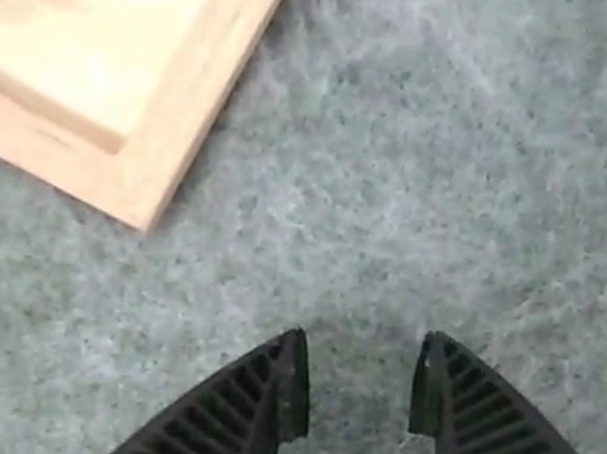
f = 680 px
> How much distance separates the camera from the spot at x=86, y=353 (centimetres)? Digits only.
13.1
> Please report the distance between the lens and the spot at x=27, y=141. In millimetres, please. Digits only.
121
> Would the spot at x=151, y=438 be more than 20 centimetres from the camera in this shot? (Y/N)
N
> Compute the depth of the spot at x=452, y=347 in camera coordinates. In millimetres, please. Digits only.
120
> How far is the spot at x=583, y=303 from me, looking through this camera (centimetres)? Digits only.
13.6
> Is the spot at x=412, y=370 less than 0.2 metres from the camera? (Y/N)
Y
